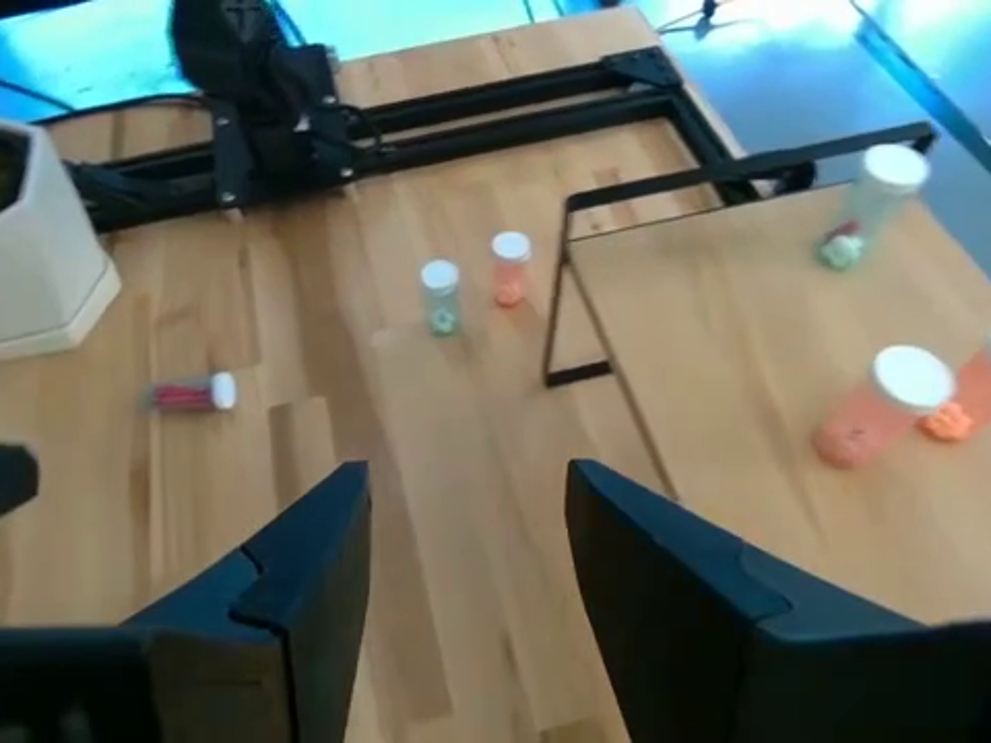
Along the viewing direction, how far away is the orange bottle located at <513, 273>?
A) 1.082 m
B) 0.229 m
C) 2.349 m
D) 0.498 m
D)
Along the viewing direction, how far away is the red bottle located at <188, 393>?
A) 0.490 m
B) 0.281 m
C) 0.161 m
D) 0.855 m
A)
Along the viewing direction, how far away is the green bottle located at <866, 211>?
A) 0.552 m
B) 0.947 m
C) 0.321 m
C)
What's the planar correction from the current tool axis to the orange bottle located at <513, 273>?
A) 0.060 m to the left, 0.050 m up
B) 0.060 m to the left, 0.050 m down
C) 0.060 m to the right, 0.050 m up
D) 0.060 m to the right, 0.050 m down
D)
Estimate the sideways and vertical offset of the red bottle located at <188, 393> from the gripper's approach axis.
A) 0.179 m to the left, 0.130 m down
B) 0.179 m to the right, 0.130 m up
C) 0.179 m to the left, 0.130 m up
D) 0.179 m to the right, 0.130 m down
A)
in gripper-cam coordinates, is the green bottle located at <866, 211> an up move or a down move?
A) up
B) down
A)
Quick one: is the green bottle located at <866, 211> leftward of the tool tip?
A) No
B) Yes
A)
